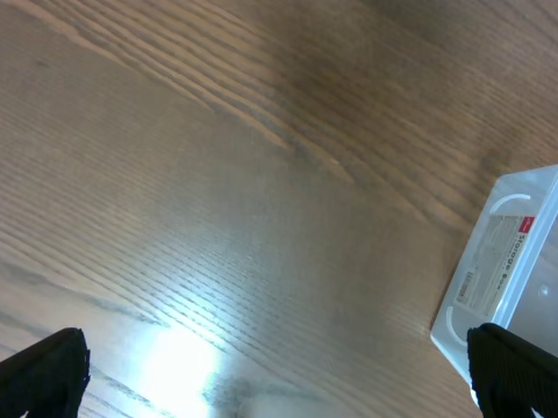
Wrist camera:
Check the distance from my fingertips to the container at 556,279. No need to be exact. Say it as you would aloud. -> Thirty-five centimetres.
